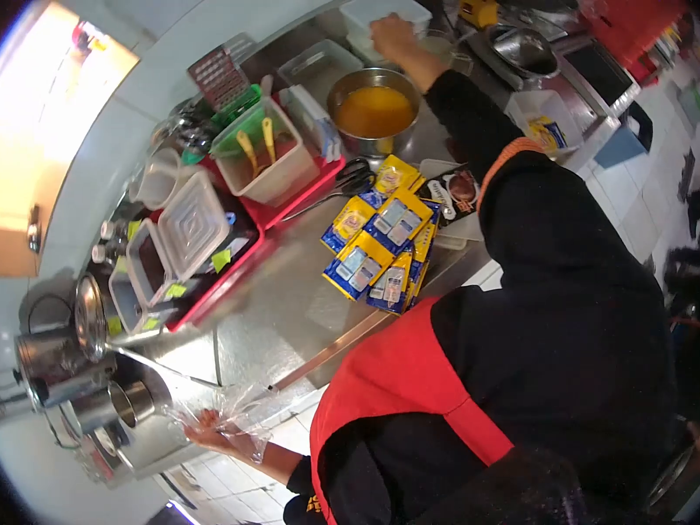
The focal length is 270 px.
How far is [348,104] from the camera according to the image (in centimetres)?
49.5

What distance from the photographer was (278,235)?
559mm

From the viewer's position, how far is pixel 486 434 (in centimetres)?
13.3

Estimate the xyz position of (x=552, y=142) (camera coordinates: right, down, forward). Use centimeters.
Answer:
(42.2, -25.5, 40.6)

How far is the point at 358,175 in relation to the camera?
496 mm

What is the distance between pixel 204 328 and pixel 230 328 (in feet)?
0.271

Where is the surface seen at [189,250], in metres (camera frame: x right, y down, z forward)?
(-0.269, -0.021, 0.394)

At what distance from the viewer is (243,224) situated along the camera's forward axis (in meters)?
0.489

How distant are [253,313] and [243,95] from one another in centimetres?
45.0

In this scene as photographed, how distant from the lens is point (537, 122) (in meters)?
0.417

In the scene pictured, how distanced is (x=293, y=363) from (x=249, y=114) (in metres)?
0.494

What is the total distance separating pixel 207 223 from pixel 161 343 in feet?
1.524

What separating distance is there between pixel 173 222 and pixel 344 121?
15.25 inches

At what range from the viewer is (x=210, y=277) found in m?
0.510

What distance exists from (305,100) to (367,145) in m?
0.154

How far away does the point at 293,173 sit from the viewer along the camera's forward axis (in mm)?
446

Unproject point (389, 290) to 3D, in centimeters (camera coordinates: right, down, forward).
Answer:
(6.9, 4.9, 46.5)

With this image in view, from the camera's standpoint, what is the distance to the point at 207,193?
38.5cm
